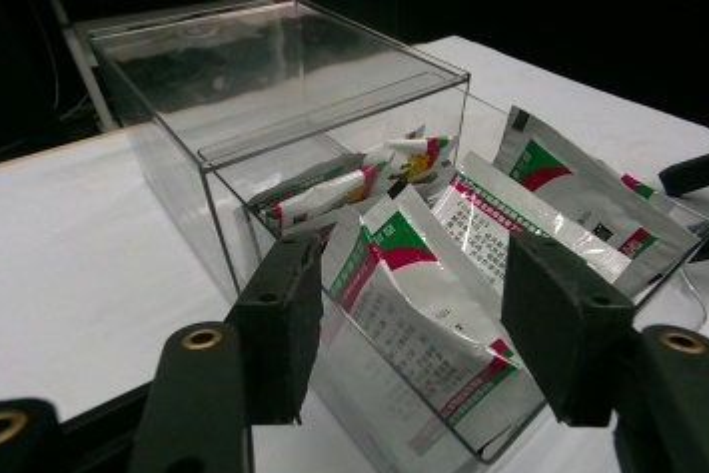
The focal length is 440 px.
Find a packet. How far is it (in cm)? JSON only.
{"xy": [440, 348], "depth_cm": 12.6}
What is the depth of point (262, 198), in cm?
19.2
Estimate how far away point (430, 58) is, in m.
0.252
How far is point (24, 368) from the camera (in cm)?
22.5
